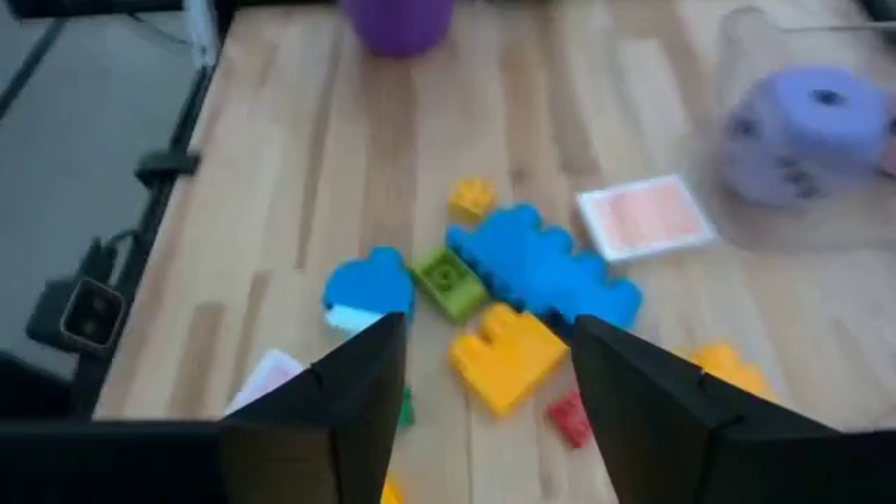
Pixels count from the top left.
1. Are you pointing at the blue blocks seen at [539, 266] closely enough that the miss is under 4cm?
nope
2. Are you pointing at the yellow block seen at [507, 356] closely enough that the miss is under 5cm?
nope
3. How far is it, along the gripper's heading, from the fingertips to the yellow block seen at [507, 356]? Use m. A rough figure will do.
0.16m
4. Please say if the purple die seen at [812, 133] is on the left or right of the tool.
right
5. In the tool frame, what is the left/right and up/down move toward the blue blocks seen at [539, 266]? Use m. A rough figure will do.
0.06m right, then 0.07m down
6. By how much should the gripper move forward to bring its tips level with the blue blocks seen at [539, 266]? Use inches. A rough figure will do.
8in
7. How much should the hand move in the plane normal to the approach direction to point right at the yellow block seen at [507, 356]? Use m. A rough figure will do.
0.03m right, then 0.11m down
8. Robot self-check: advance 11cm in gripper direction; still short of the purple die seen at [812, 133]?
yep
